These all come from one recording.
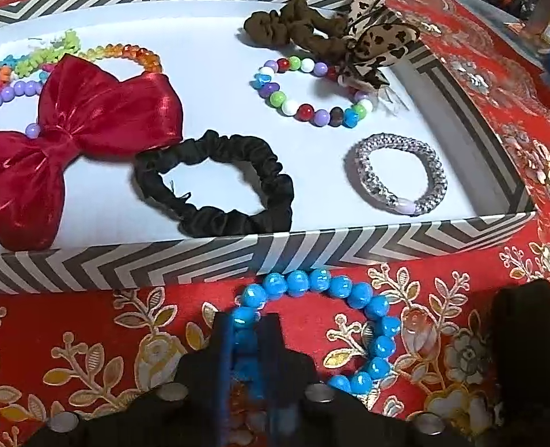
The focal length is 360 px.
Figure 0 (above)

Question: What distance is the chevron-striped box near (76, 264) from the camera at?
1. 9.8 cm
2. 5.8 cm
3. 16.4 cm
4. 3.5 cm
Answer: 1. 9.8 cm

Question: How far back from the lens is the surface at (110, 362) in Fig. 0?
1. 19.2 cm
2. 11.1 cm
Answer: 2. 11.1 cm

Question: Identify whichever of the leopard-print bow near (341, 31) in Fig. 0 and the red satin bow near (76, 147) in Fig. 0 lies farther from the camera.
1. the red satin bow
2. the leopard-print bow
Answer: 2. the leopard-print bow

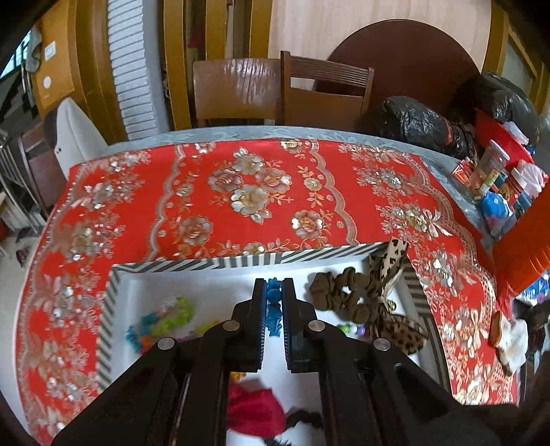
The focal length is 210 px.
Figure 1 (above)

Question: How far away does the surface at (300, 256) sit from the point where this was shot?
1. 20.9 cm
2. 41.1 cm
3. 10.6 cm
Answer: 1. 20.9 cm

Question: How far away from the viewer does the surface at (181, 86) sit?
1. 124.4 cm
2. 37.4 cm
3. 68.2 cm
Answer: 3. 68.2 cm

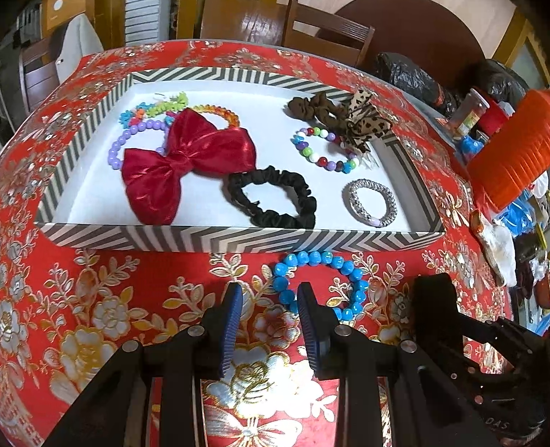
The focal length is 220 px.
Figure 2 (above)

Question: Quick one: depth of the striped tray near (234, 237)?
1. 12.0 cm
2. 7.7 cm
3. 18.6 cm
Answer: 1. 12.0 cm

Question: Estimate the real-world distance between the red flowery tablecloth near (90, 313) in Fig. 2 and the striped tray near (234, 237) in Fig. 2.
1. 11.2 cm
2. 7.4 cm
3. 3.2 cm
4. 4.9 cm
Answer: 1. 11.2 cm

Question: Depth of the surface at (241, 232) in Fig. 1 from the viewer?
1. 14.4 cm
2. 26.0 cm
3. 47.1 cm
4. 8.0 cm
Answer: 2. 26.0 cm

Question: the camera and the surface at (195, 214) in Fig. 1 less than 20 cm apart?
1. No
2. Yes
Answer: 1. No

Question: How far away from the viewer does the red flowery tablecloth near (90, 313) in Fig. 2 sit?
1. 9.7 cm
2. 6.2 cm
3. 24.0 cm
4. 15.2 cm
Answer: 1. 9.7 cm

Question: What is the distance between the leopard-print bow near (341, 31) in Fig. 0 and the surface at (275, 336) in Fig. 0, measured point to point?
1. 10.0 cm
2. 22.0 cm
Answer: 2. 22.0 cm

